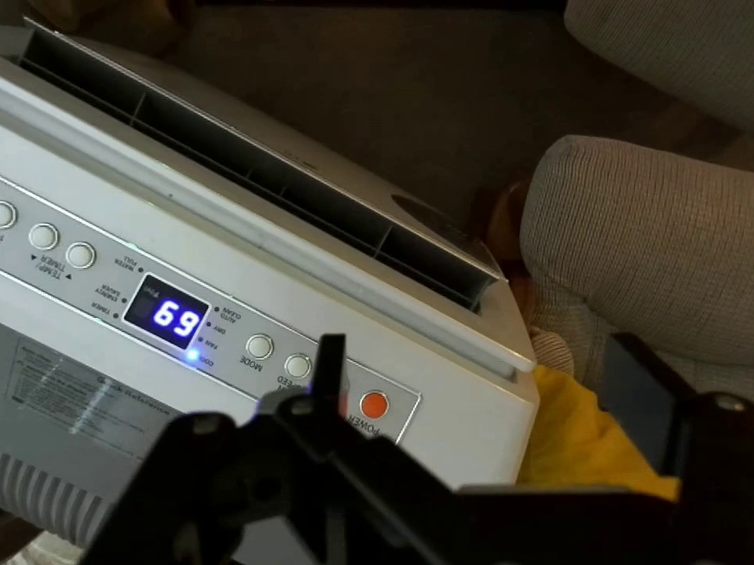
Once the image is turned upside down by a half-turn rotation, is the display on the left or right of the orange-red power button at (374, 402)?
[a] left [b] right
[b] right
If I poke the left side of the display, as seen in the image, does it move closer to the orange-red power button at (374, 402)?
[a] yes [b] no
[a] yes
